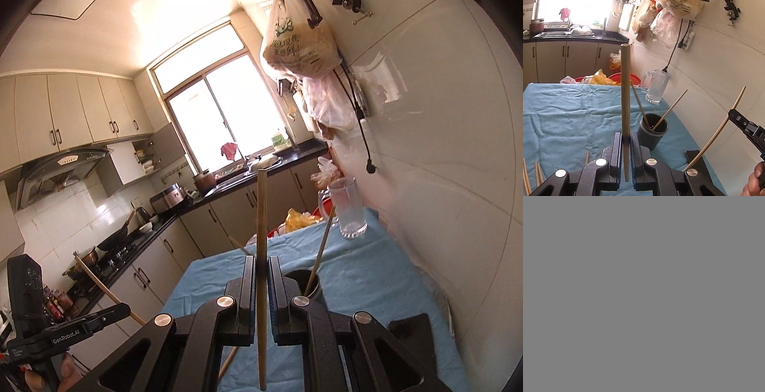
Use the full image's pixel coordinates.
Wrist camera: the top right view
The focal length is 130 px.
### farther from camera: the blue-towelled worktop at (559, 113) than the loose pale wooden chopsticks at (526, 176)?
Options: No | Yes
Yes

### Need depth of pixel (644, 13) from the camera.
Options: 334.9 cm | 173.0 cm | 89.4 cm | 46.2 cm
89.4 cm

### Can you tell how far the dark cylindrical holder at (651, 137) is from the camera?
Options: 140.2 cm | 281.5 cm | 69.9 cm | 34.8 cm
34.8 cm

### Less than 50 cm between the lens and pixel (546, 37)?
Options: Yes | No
No

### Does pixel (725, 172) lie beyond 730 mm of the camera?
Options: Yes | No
No

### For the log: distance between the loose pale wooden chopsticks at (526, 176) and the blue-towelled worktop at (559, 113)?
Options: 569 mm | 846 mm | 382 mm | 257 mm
257 mm

